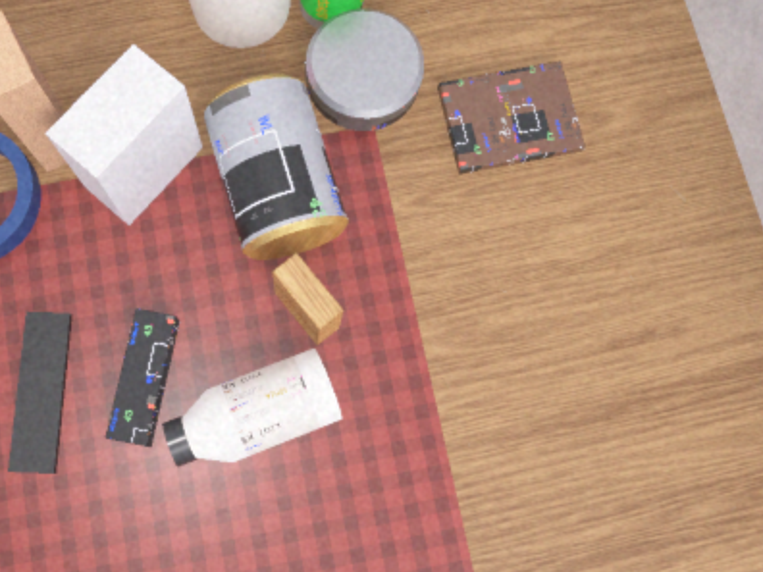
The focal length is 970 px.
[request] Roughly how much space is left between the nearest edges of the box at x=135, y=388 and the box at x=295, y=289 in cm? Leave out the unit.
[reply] 6.9
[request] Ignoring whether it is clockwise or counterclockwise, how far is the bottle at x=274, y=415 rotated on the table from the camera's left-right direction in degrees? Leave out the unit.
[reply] 22
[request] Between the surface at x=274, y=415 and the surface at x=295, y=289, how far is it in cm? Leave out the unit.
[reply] 8.1
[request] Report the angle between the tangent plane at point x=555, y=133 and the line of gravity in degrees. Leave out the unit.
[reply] 90
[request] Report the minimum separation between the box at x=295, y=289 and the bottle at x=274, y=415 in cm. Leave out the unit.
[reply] 0.6
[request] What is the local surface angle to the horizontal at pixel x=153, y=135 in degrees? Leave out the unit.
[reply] 90
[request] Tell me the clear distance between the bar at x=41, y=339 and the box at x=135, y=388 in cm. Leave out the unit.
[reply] 3.5
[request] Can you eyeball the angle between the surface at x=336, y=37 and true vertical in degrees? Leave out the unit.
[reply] 90
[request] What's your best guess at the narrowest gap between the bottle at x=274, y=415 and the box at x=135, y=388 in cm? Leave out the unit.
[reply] 0.7
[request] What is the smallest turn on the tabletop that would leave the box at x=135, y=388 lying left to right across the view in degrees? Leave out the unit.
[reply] 80
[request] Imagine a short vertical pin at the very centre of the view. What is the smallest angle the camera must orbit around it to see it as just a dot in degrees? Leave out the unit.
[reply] 12
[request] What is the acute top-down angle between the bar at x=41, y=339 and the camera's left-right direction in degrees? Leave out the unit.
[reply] 89
